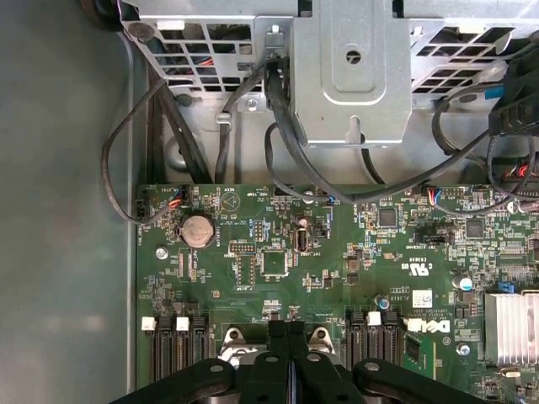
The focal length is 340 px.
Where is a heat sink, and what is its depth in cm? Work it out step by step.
Pixel: (514, 324)
Edges: (511, 294), (512, 365)
Size in pixels = √((512 - 511)² + (365 - 294)²) = 71 px
Real size ≈ 4.5 cm
Depth = focal length × real size / size in pixels = 340 × 4.5 / 71 = 21.5 cm
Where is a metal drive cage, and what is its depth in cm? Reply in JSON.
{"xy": [350, 67], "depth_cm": 13.7}
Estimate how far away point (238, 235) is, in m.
0.22
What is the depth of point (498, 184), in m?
0.21
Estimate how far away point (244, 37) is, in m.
0.16
